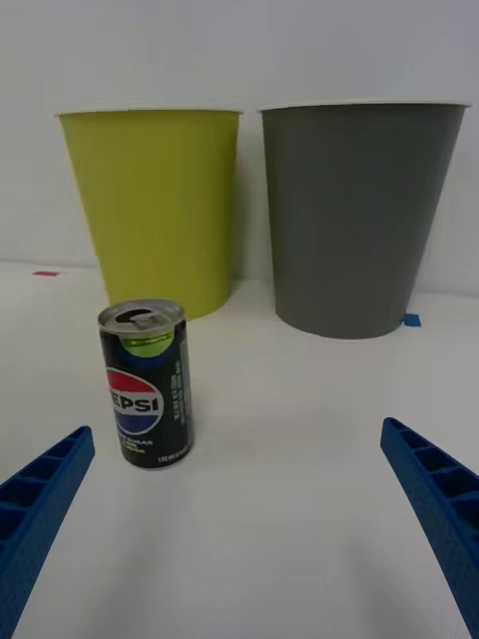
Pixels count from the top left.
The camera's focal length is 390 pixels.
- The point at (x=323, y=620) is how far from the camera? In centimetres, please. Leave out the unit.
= 17.3
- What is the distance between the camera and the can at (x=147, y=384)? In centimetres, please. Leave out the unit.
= 23.0
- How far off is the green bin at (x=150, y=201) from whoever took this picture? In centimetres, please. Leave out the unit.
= 40.0
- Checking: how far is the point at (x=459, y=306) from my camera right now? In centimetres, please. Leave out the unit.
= 51.3
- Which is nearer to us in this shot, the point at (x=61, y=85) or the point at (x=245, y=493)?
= point at (x=245, y=493)
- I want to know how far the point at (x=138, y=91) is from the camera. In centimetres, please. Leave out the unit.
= 53.5
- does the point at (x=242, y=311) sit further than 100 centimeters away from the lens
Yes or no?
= No.
